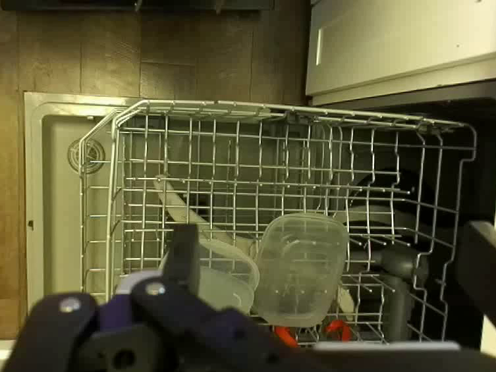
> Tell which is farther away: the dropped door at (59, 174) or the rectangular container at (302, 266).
the dropped door
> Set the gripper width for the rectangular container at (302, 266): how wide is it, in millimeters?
141 mm
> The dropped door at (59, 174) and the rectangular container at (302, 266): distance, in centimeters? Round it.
65 cm
